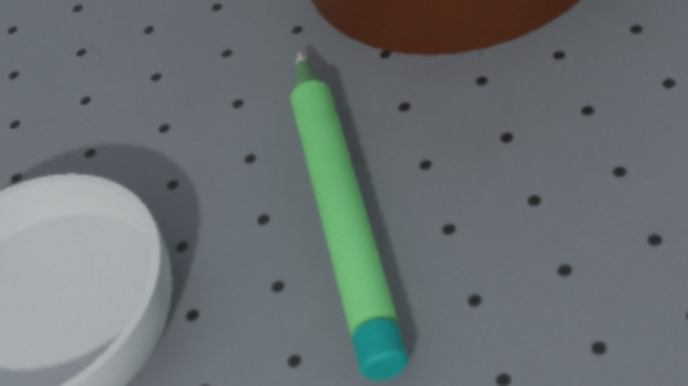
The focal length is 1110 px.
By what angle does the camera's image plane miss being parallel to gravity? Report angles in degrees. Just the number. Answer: 49
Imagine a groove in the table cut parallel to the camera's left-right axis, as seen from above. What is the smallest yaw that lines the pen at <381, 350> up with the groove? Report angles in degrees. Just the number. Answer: 78
